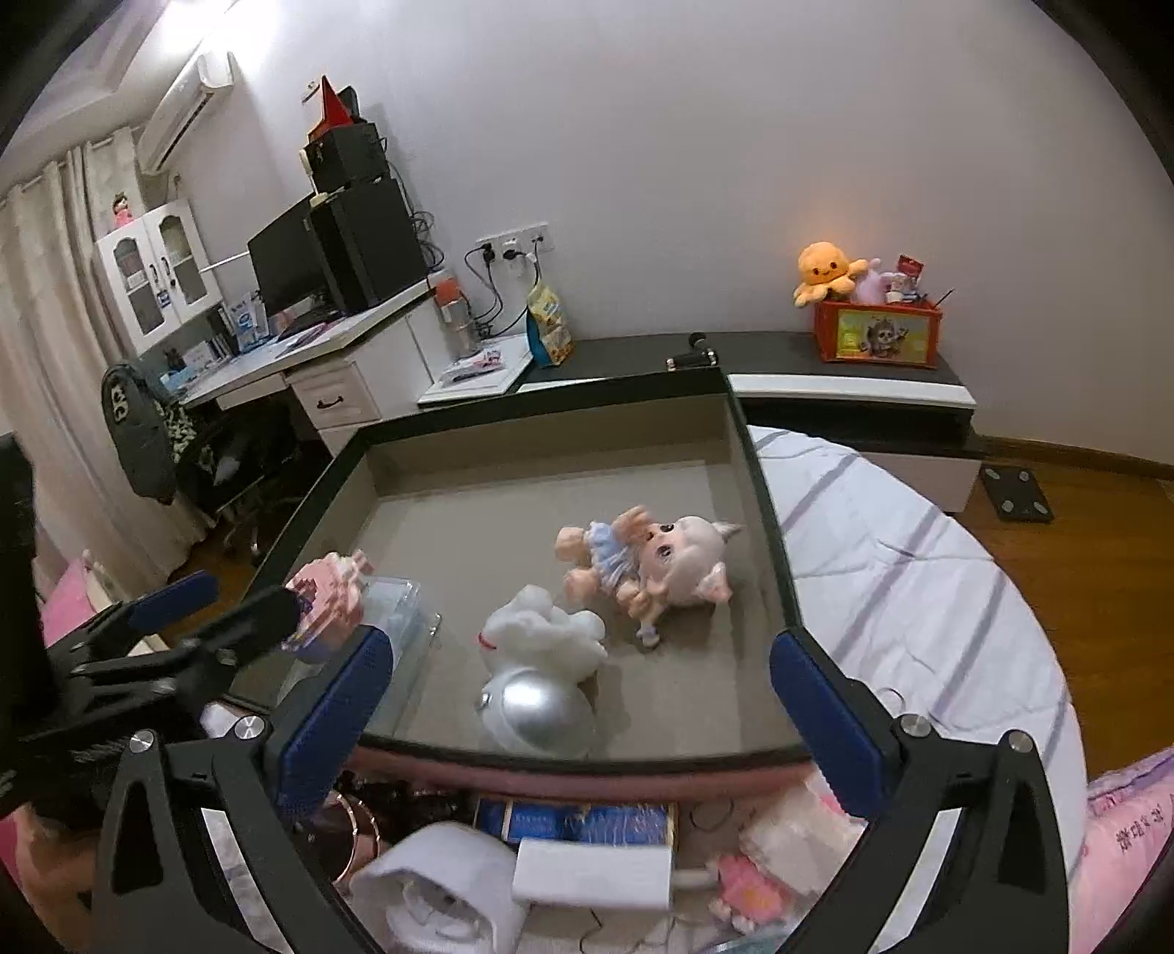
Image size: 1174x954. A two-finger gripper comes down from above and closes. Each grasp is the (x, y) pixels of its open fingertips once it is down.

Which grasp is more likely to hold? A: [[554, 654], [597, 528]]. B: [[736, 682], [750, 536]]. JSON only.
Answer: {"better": "A", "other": "slips"}

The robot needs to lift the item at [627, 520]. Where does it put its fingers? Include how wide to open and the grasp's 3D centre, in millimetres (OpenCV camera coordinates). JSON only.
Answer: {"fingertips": [[564, 652], [609, 517]], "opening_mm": 82, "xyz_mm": [5, 35, 212]}

